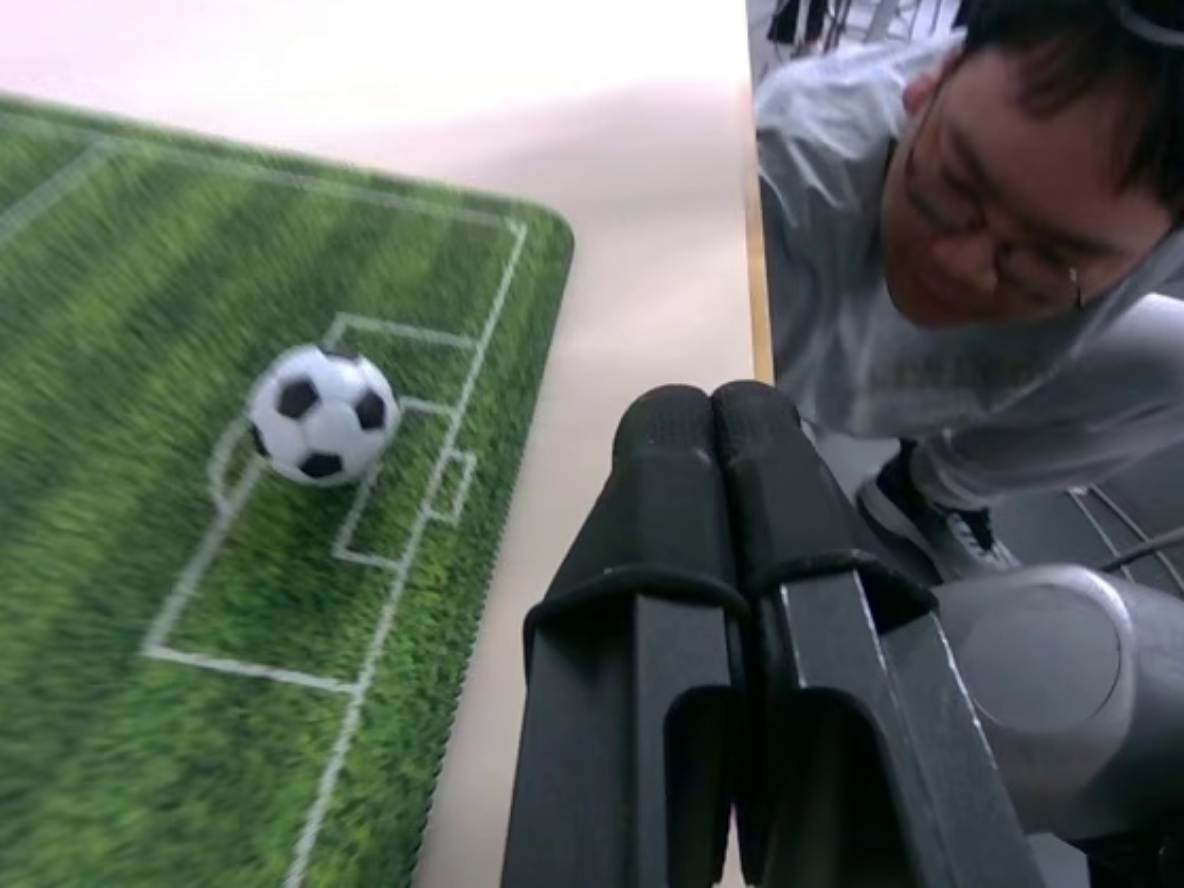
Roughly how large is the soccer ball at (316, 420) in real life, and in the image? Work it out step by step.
Physical size ≈ 2.2 cm
Edge pixels: (271, 466), (373, 364)
Size in the image = sqrt((373 - 271)^2 + (466 - 364)^2) = 144 px
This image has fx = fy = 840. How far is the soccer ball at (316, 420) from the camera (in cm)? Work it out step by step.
Distance from the camera = focal length * physical size / size in the image = 840 * 2.2 / 144 = 12.8 cm
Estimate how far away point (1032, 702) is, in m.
0.284
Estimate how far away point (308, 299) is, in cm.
16.5
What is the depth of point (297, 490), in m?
0.132
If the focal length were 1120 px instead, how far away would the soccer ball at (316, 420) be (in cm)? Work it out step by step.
Distance from the camera = focal length * physical size / size in the image = 1120 * 2.2 / 144 = 17.1 cm
